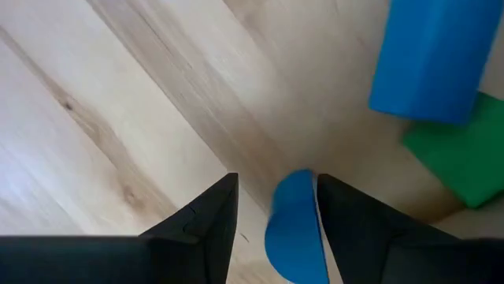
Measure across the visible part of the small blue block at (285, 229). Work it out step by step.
Physical size ≈ 2.1 cm
Opposite edges: (265, 232), (320, 226)
Size in pixels = √((320 − 265)² + (232 − 226)²) = 55 px
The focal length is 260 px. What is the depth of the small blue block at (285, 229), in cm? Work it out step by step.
Distance from the camera = focal length × physical size ÷ size in pixels = 260 × 2.1 ÷ 55 = 9.9 cm
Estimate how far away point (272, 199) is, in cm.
11.7
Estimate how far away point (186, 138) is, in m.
0.12
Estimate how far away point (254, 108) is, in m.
0.11
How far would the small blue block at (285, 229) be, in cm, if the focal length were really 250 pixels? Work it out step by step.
Distance from the camera = focal length × physical size ÷ size in pixels = 250 × 2.1 ÷ 55 = 9.5 cm
